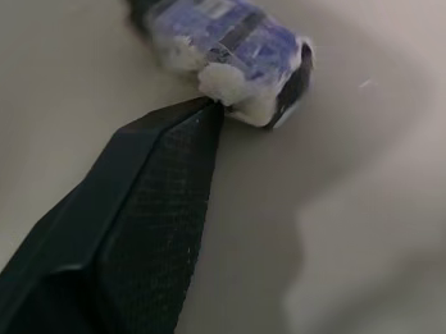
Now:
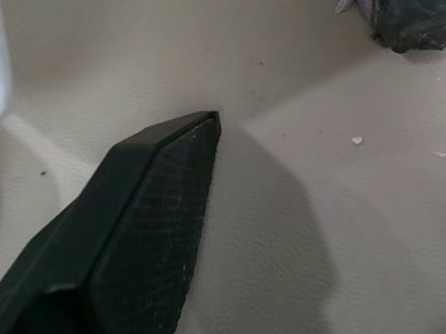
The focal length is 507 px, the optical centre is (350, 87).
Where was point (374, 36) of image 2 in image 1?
moved
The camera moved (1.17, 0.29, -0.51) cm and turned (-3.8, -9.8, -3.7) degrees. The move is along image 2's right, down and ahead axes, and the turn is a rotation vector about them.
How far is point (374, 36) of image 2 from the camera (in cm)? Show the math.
In image 1: it moved, so can't triangulate
Depth ≈ 10.9 cm
